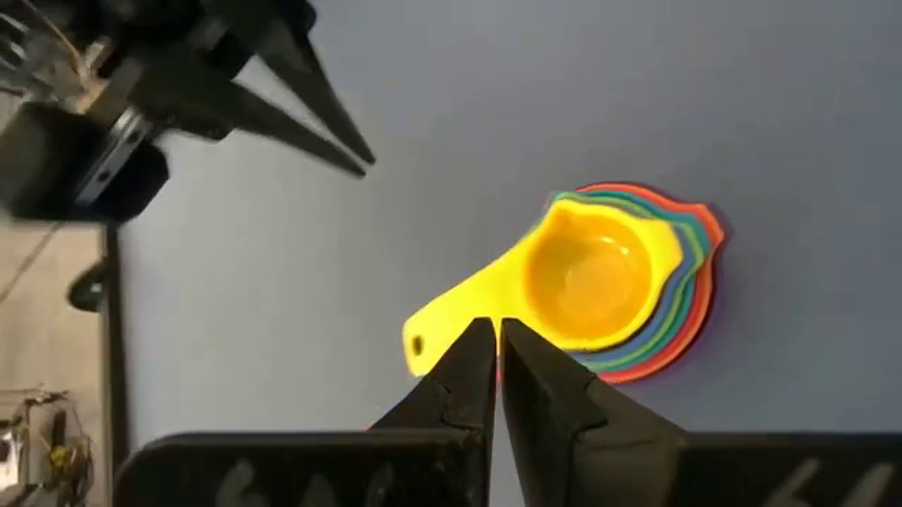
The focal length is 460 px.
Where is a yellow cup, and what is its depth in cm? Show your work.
Position in the image: (578, 279)
Edges: (444, 293), (681, 260)
Apparent size = sqrt((681 - 444)**2 + (293 - 260)**2) = 239 px
Actual size ~ 10.2 cm
Distance from the camera = focal length * actual size / apparent size = 460 * 10.2 / 239 = 19.6 cm
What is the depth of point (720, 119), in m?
0.220
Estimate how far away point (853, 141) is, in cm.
19.0
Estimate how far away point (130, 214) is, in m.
0.201
